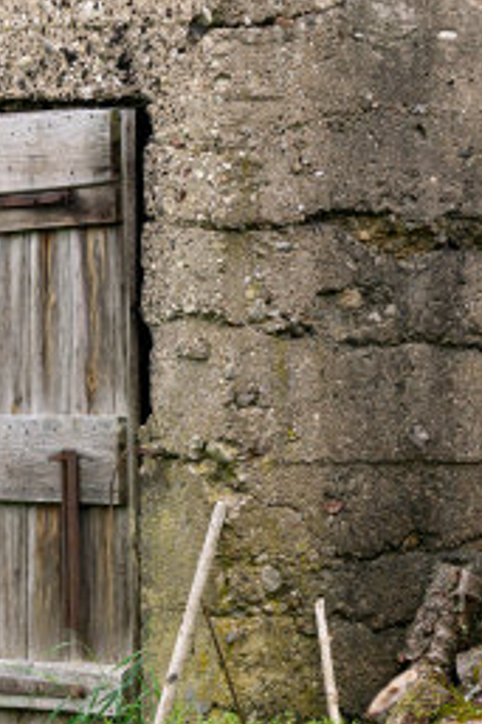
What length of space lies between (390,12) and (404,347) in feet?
3.65

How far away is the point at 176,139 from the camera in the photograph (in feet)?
44.3

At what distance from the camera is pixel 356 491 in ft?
44.3

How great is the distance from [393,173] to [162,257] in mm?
825

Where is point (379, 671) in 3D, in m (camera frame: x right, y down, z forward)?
(0.45, 1.02, 13.60)

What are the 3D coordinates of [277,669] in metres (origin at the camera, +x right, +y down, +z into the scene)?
(0.12, 0.99, 13.33)

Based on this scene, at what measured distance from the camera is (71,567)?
13.9 metres

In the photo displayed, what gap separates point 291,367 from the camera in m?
13.3

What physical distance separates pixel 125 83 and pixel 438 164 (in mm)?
1081

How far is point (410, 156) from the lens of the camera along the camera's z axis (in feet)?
45.1

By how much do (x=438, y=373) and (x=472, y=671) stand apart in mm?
1240

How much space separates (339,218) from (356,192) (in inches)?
4.0

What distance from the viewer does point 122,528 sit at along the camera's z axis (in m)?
13.7

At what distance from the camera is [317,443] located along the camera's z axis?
1335 centimetres

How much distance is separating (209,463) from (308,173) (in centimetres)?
100

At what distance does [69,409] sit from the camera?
46.0 ft

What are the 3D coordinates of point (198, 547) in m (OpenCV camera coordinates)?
(-0.14, 0.60, 13.31)

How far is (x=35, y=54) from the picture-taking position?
1428cm
